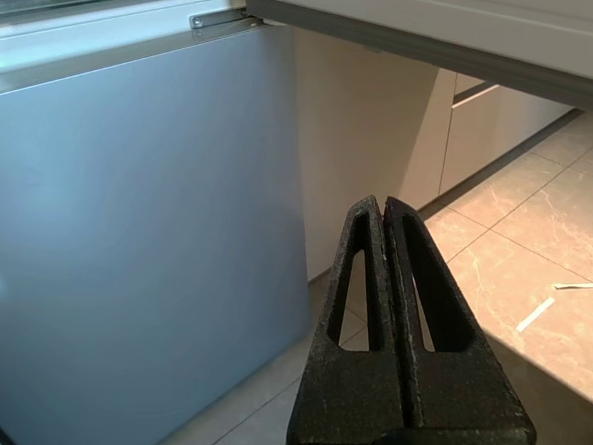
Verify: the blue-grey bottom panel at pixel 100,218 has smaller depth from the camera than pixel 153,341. Yes
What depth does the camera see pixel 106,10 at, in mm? Approximately 600 mm.
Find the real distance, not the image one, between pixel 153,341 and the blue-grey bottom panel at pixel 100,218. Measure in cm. About 27.0 cm apart.
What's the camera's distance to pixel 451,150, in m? Somewhere near 1.319 m.
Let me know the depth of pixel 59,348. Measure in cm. Approximately 70.6 cm.
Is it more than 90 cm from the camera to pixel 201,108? No
